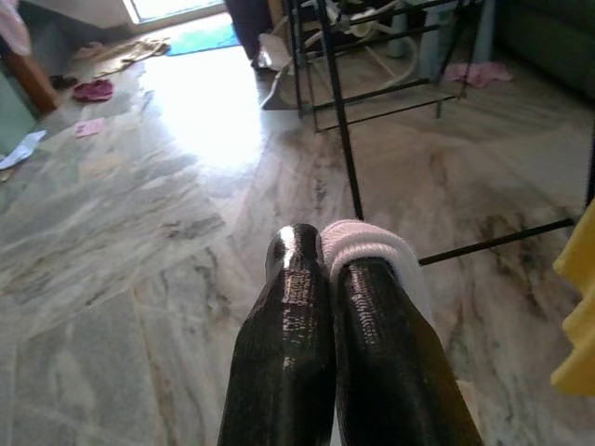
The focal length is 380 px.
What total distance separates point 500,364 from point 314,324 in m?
0.843

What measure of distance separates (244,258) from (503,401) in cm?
66.7

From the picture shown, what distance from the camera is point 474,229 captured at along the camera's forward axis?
0.974 m

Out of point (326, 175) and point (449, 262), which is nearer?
point (449, 262)

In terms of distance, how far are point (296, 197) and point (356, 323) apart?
3.613 ft

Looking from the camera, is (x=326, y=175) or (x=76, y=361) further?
(x=326, y=175)

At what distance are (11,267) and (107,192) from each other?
0.359m

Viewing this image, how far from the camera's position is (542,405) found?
2.279 ft

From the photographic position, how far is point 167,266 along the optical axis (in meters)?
1.049

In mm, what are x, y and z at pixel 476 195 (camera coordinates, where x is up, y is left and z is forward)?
(74, -493, 1049)

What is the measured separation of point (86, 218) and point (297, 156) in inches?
28.80

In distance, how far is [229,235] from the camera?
109.4 centimetres

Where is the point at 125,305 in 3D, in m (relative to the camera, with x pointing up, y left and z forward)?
(-0.218, 0.457, 0.983)

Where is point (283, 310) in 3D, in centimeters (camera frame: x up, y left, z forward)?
(-1.5, 0.3, 6.4)

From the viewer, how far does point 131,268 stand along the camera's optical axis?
1066mm

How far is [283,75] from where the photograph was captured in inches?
54.00

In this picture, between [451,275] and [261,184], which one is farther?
[261,184]

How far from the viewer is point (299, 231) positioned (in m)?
0.084

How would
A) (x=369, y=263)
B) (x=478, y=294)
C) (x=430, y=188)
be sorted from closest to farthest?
(x=369, y=263) → (x=478, y=294) → (x=430, y=188)

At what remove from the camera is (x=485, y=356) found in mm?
768

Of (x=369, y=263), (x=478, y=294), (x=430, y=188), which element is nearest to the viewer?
(x=369, y=263)

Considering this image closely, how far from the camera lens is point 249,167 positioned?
1.291 m

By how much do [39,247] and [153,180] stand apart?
40.7 centimetres
